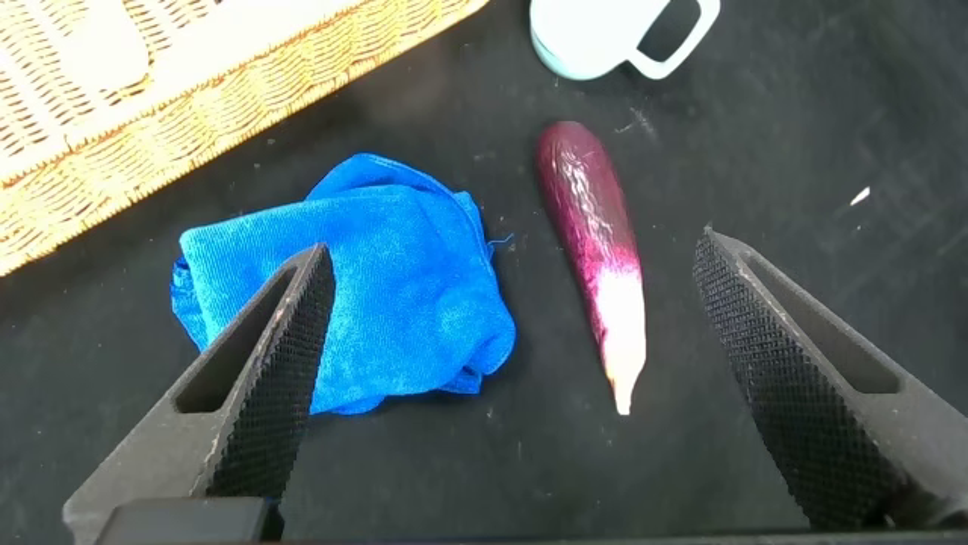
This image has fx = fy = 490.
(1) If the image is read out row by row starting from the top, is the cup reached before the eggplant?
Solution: Yes
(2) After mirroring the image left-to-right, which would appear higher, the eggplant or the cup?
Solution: The cup
